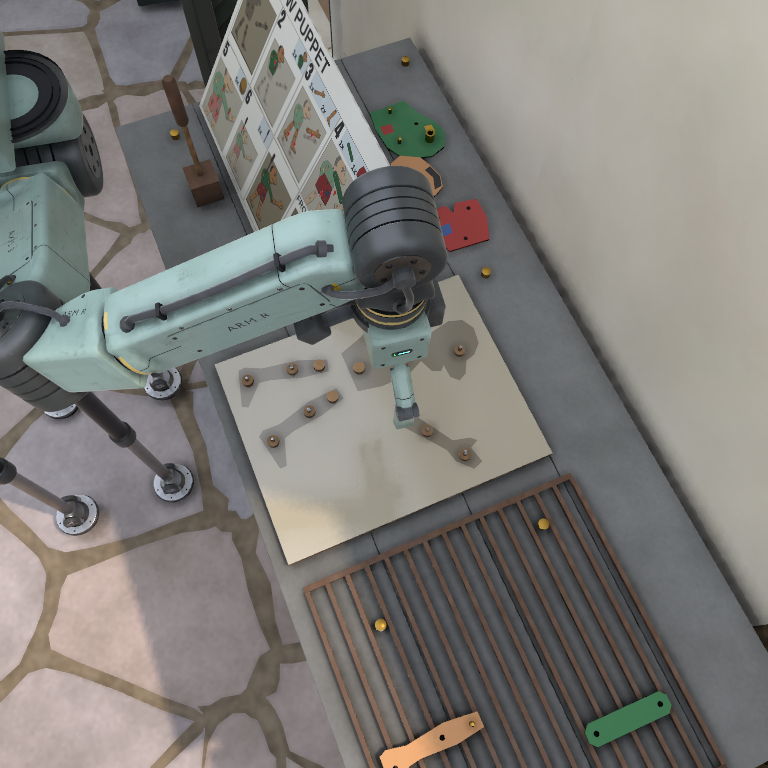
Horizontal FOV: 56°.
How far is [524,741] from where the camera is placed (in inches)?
33.24

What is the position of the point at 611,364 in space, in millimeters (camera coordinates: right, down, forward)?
(328, -28, 1029)

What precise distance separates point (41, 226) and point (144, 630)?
1.205 metres

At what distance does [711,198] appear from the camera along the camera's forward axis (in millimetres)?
706

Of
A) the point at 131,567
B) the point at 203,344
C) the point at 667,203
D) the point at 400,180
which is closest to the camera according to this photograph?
the point at 400,180

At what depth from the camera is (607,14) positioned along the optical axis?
2.470 ft

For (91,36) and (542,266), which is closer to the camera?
(542,266)

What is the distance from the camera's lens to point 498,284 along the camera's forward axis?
3.519 feet

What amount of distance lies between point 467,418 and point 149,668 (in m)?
1.091

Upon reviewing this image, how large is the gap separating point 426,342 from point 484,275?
1.591 feet

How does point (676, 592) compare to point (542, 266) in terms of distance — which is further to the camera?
point (542, 266)

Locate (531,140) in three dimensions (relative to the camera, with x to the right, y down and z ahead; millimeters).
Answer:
(208, -344, 1009)

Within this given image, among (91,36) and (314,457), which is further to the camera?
(91,36)

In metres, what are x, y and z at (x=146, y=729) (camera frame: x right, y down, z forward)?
(-0.525, 0.763, 1.578)

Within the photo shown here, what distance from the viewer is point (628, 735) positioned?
0.849 meters

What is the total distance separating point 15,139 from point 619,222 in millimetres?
699

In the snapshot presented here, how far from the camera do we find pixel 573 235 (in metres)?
0.996

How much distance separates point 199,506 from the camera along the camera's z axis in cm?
176.3

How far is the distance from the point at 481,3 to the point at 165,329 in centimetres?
73.5

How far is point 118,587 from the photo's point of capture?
1.689 m

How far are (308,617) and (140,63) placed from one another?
2.038 metres

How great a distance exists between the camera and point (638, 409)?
1003mm

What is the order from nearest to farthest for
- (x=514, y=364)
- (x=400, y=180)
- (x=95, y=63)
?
1. (x=400, y=180)
2. (x=514, y=364)
3. (x=95, y=63)
